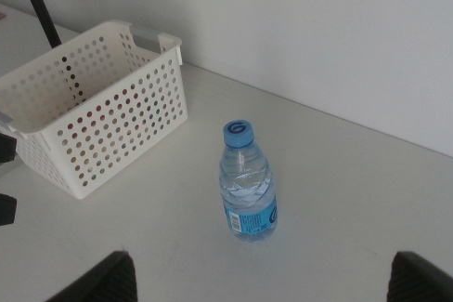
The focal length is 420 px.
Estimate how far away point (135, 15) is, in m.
0.904
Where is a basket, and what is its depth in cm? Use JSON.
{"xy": [88, 106], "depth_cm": 54.8}
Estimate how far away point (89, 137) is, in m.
0.571
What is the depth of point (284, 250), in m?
0.511
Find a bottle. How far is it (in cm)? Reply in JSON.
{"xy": [248, 182], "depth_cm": 45.5}
